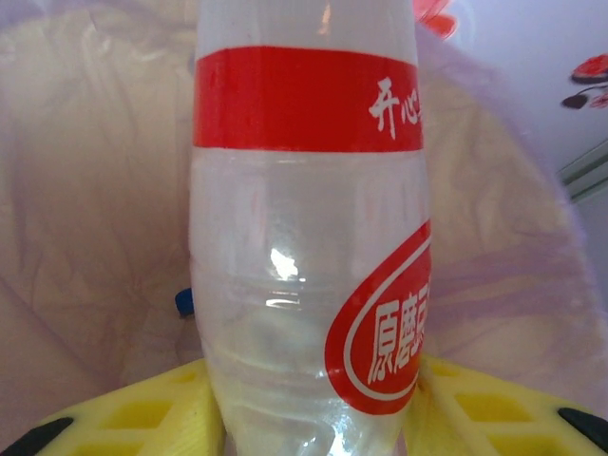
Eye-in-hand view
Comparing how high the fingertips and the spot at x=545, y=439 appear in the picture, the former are higher.
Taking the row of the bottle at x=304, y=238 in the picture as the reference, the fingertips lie below it.
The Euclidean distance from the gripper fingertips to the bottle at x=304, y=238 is 4.7 cm.
